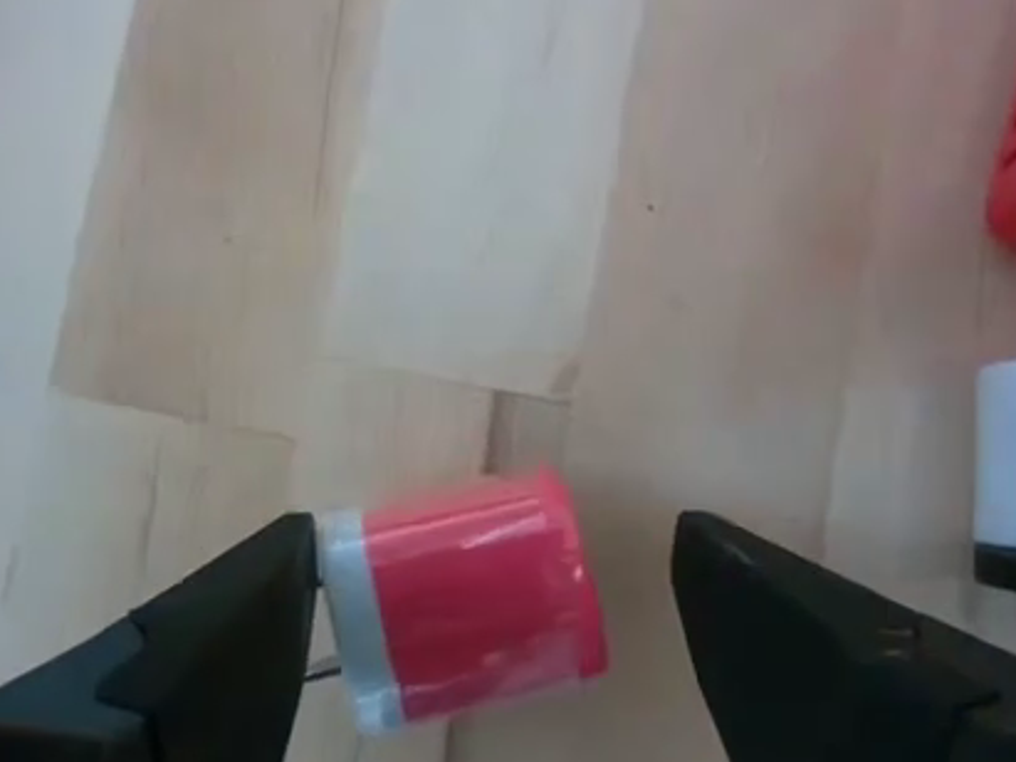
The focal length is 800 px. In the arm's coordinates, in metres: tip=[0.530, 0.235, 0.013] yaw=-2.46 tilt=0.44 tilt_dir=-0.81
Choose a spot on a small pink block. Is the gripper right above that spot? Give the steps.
Small pink block: pixel (465, 597)
Spot straight below the gripper: (501, 542)
Offset right in the image ≈ -0.005 m
Offset up in the image ≈ -0.006 m
Image right, in the arm's axes = (cos(yaw), sin(yaw)) = (cos(-2.46), sin(-2.46)) = (-0.777, -0.630)
Image up, in the arm's axes = (-sin(yaw), cos(yaw)) = (0.630, -0.777)
Move = offset right * image right + offset up * image up = -0.005 * (-0.777, -0.630) + (-0.006) * (0.630, -0.777) = (0.000, 0.008) m
New position = tip + move = (0.530, 0.235) + (0.000, 0.008) = (0.530, 0.243) m
Length of the move = sqrt(0.000^2 + 0.008^2) = 0.008 m
Lined up (within 0.02 m)? 0.008 < 0.02, so yes
